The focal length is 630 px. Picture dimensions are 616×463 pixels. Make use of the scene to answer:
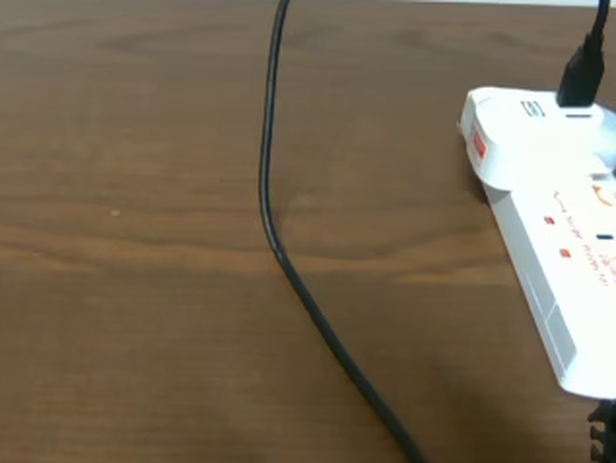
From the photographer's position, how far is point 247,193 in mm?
343

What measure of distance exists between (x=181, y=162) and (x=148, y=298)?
10.7cm

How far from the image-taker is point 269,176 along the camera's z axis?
35.1 centimetres

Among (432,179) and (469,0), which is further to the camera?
(469,0)

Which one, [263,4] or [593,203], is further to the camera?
[263,4]

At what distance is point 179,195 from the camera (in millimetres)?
340

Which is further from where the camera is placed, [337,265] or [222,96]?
[222,96]

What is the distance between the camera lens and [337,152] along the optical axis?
375mm

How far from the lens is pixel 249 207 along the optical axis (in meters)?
0.334

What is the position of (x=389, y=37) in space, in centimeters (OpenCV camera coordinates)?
(6.3, -15.2, 49.6)

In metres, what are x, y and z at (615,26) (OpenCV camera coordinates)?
(0.250, -0.168, 0.524)

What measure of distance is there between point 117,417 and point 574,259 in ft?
0.645

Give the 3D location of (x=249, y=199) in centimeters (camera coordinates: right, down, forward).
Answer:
(-3.2, -1.7, 33.9)

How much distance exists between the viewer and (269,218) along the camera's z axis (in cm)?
32.3

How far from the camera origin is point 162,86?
0.429 meters

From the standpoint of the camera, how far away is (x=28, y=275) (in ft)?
0.957

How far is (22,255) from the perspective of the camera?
302 mm

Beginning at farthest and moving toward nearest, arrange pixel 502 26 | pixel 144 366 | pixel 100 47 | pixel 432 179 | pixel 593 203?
1. pixel 502 26
2. pixel 100 47
3. pixel 432 179
4. pixel 593 203
5. pixel 144 366

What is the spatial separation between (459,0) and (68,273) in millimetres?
435

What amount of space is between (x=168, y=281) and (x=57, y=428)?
83 mm

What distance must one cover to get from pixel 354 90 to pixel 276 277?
0.186 m

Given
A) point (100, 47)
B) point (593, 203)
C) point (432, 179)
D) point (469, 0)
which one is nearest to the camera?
point (593, 203)

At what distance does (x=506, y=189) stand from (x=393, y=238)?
0.194 ft
